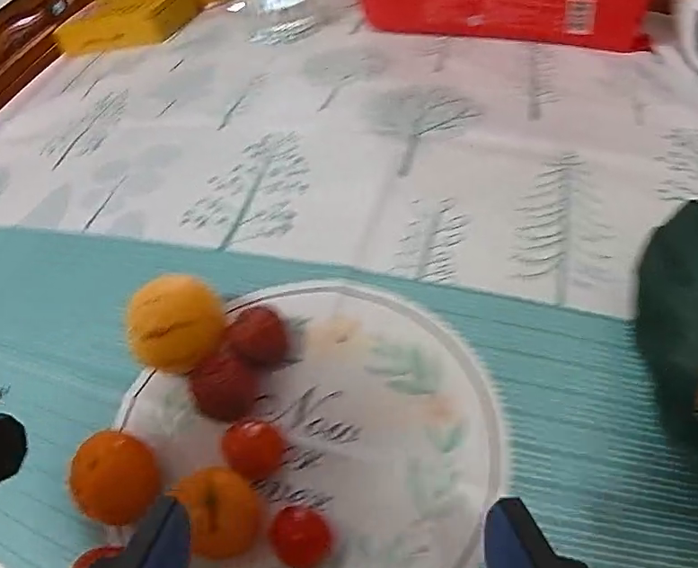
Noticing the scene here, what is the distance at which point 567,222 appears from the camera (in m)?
0.324

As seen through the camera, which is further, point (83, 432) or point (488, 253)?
point (488, 253)

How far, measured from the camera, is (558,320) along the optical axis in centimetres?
27.9

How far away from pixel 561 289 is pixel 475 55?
0.934 feet

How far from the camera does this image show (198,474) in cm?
21.6

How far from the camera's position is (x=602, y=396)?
0.812 ft

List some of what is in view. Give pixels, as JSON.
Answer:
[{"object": "clear glass plate", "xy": [425, 390]}]

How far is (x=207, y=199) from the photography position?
382 millimetres

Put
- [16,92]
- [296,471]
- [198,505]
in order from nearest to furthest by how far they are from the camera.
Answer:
[198,505] < [296,471] < [16,92]

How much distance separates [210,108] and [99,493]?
1.172ft

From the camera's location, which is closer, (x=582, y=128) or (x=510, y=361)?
(x=510, y=361)

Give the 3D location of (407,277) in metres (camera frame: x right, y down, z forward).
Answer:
(0.033, -0.004, 0.311)

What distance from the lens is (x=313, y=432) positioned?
256 mm

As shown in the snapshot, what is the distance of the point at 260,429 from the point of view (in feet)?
0.780

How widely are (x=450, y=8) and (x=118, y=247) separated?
37.0 cm

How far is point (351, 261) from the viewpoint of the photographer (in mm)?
324

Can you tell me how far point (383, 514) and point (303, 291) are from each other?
0.137m

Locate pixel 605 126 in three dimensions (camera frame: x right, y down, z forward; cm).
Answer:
(20.0, -12.9, 38.7)
